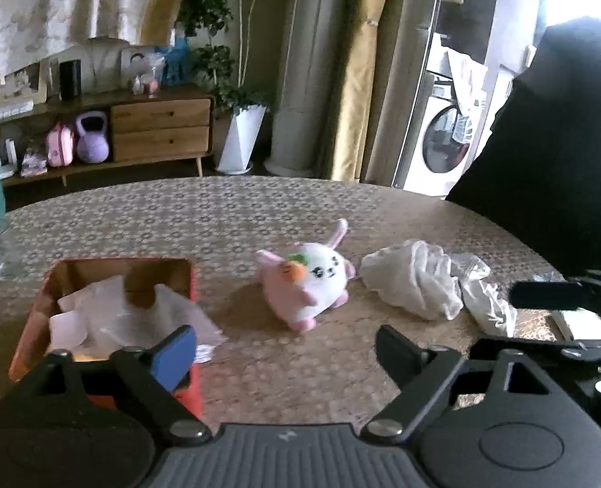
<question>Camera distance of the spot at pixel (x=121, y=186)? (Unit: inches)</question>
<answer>Estimated at 24.7 in.</answer>
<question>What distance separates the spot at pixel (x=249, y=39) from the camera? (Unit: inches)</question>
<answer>Around 62.7 in.</answer>
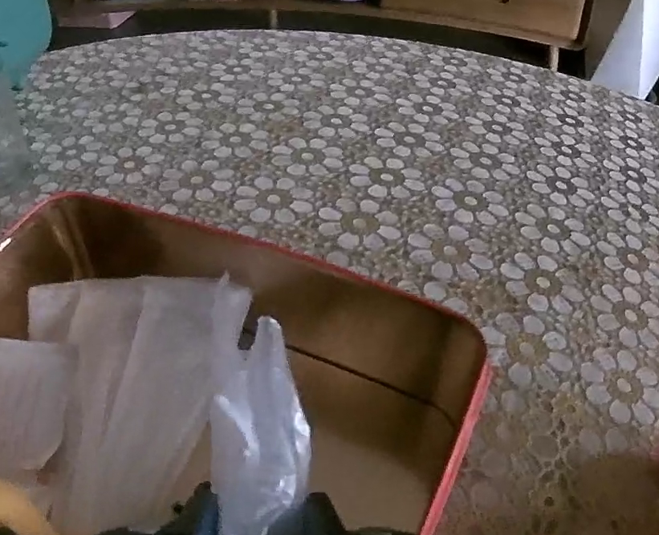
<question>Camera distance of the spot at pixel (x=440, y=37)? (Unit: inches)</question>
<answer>Estimated at 60.2 in.</answer>
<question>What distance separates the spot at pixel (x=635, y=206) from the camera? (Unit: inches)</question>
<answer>Around 13.5 in.</answer>
